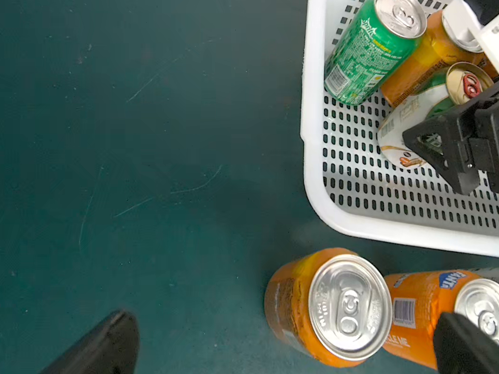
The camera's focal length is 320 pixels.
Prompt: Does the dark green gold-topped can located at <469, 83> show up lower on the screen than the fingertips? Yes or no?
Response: No.

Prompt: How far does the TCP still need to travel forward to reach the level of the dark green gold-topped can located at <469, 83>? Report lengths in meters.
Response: Roughly 0.211 m.

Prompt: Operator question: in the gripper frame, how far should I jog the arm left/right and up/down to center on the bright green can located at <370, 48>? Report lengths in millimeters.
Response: Go 78 mm right and 35 mm up.

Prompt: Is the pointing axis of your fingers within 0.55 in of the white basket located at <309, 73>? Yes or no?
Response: no

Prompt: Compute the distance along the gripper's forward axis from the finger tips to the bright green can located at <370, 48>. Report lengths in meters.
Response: Roughly 0.238 m ahead of the tips.

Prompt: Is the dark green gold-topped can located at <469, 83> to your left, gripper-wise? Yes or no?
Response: no

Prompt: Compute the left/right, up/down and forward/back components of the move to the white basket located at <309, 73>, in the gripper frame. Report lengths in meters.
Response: It's 0.019 m right, 0.025 m up and 0.193 m forward in the gripper's frame.

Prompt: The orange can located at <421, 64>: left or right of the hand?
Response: My answer: right.

